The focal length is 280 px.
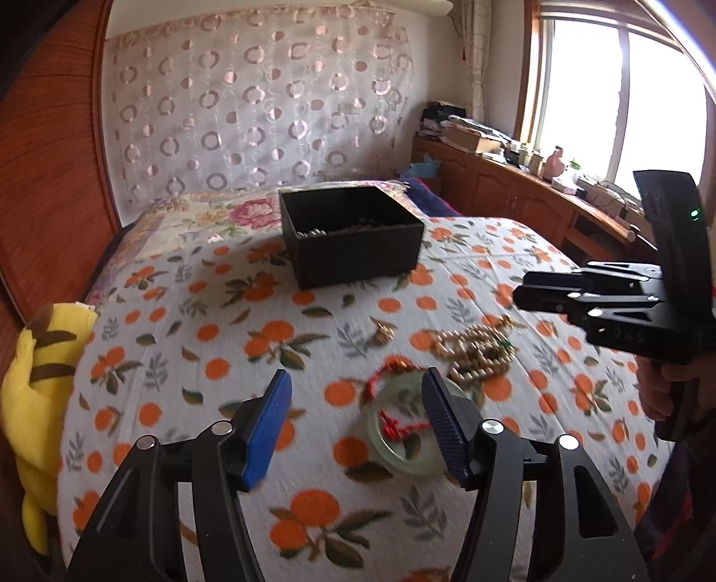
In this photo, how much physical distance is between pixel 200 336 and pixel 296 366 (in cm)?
9.1

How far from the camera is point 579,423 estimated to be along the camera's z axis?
15.5cm

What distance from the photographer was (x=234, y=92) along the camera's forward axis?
132.5 centimetres

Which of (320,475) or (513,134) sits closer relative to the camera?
(320,475)

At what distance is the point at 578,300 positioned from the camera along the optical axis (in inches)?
5.21

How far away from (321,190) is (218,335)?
0.213 metres

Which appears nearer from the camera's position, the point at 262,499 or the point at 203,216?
the point at 262,499

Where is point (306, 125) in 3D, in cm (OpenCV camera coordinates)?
(-37.4, -130.9, 168.3)

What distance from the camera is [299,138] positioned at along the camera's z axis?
1.734 m

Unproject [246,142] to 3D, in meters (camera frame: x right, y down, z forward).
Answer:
(-0.793, -1.157, 1.605)

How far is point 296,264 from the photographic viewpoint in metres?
0.250

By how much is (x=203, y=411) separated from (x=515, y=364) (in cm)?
24.5

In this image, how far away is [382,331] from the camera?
8.59 inches

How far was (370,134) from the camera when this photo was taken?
1856mm

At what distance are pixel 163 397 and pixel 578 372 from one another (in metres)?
0.356

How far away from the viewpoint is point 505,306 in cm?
26.1

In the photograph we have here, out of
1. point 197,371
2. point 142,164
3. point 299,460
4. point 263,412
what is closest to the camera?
point 263,412

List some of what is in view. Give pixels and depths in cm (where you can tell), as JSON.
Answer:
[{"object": "black open box", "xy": [353, 235], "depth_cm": 23.4}, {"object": "small gold trinket", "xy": [383, 334], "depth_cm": 21.8}, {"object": "yellow plush toy", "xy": [40, 358]}]
